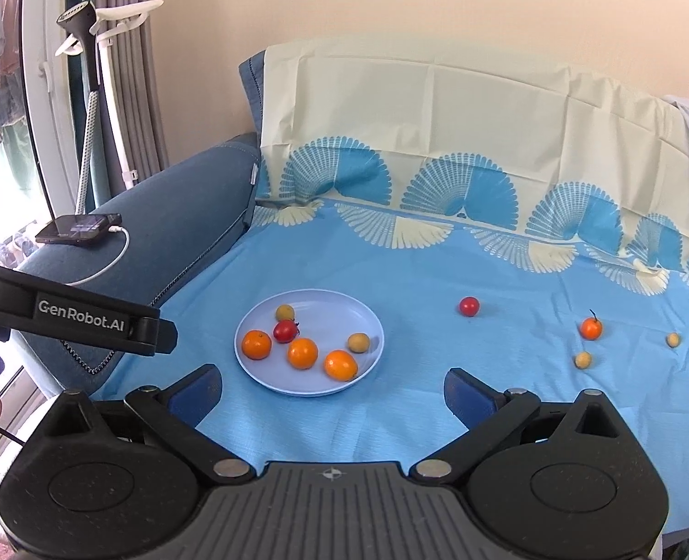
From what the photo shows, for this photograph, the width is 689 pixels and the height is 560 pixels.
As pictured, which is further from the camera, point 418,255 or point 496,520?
point 418,255

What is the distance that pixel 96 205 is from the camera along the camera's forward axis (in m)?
0.804

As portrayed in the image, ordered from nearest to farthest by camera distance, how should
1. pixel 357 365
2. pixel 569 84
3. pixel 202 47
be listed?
pixel 357 365
pixel 569 84
pixel 202 47

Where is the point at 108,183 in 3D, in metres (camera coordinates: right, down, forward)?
(-0.695, -0.293, 0.814)

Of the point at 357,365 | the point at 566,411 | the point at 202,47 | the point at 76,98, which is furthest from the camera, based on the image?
the point at 202,47

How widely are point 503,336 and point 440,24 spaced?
27.75 inches

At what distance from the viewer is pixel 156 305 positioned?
47.7 cm

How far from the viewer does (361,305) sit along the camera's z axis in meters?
0.493

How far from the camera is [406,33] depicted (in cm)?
63.3

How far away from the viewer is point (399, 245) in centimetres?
66.9

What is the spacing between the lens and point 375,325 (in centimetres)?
46.4

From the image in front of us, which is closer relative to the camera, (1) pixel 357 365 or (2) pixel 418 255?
(1) pixel 357 365

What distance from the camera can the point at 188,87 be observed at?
0.898m

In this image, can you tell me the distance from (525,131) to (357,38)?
424 millimetres

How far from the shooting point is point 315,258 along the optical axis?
2.064ft

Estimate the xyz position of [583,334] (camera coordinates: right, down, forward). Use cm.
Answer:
(38.9, 8.6, 45.4)

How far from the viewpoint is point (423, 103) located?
65.8cm

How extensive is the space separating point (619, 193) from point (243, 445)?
883 millimetres

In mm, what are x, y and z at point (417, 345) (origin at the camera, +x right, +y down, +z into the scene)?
(101, 89, 462)

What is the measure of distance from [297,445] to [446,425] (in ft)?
0.544

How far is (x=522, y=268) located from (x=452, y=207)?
0.709 ft

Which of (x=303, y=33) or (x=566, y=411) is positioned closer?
(x=566, y=411)

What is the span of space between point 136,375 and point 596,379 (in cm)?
63.5
